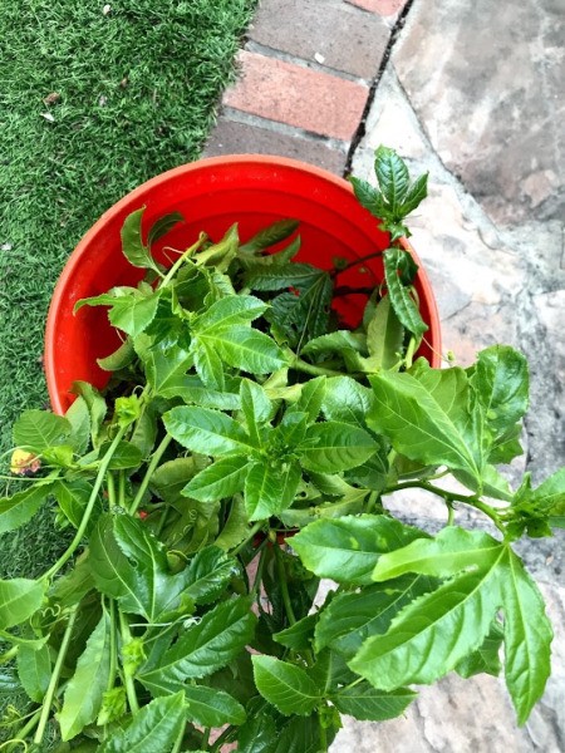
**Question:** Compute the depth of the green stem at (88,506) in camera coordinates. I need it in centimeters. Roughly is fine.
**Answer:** 84 cm or so.

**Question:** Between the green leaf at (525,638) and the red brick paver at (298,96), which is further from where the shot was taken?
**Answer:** My answer is the red brick paver.

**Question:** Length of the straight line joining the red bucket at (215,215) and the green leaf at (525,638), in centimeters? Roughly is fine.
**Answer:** It comes to 52 cm.

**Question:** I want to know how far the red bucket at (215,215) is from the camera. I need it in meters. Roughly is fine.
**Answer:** Estimated at 1.07 m.

